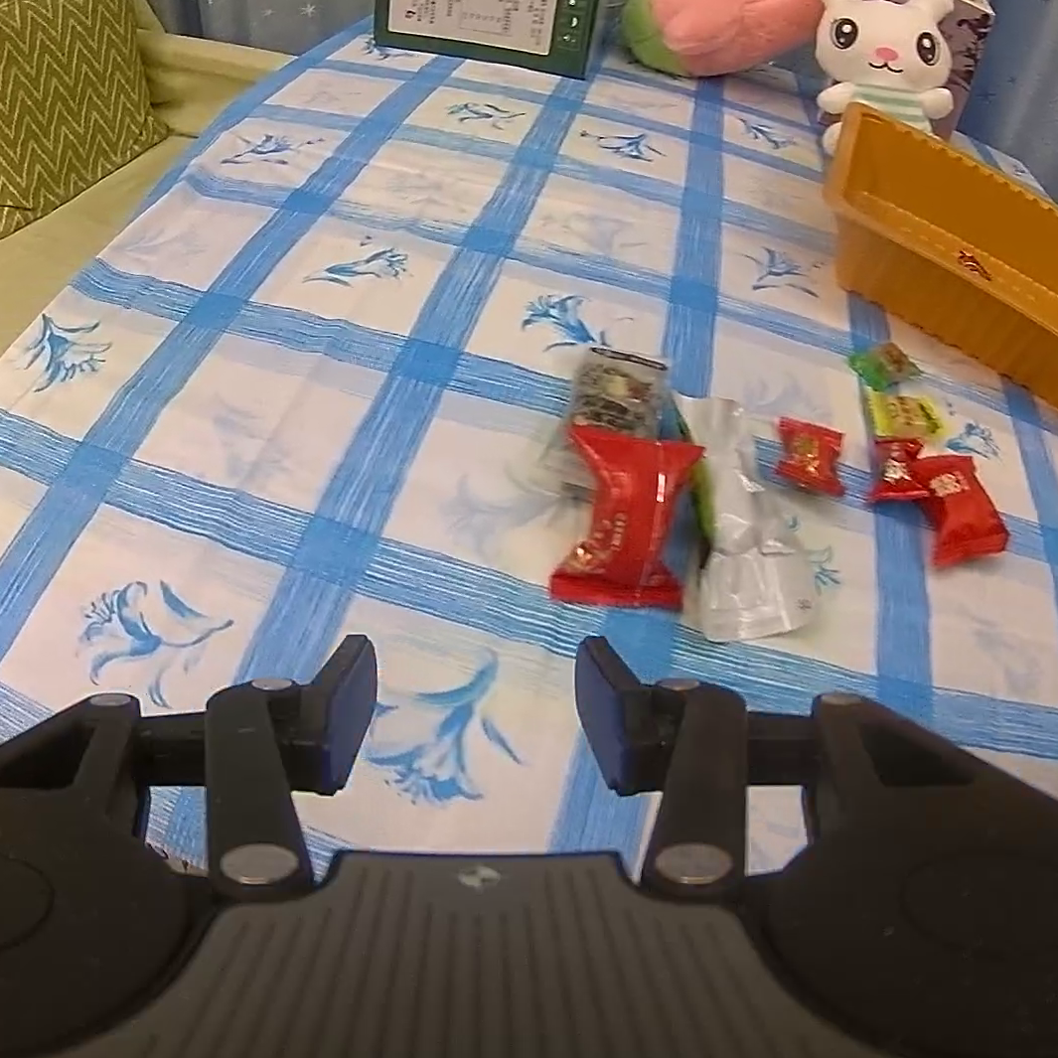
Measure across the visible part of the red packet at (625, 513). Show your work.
Actual size: about 6.3 cm
Edges: (613, 605), (636, 438)
Apparent size = sqrt((636 - 613)^2 + (605 - 438)^2) = 169 px
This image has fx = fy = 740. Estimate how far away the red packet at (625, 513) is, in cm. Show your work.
Depth = focal length * actual size / apparent size = 740 * 6.3 / 169 = 27.6 cm
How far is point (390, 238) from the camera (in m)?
0.410
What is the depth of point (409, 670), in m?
0.253
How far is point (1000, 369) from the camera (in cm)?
39.0
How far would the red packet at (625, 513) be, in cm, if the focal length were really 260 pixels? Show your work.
Depth = focal length * actual size / apparent size = 260 * 6.3 / 169 = 9.7 cm
